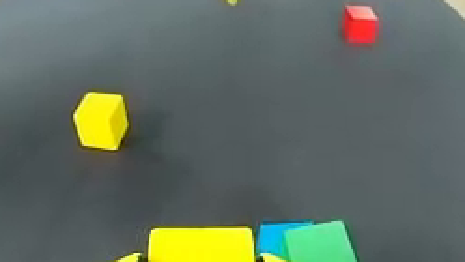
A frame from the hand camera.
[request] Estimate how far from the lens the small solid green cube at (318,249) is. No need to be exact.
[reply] Looks like 17 centimeters.
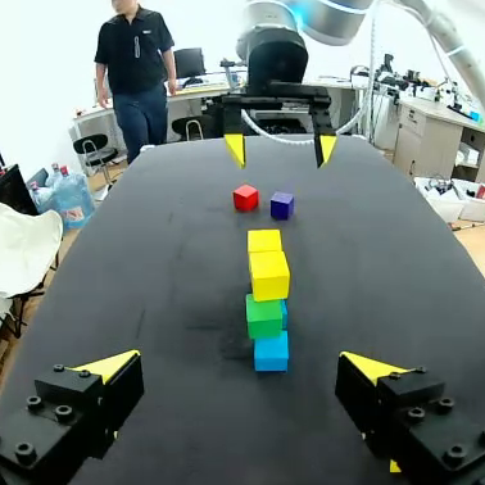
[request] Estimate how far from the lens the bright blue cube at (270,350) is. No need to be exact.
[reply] Looks like 23 centimeters.
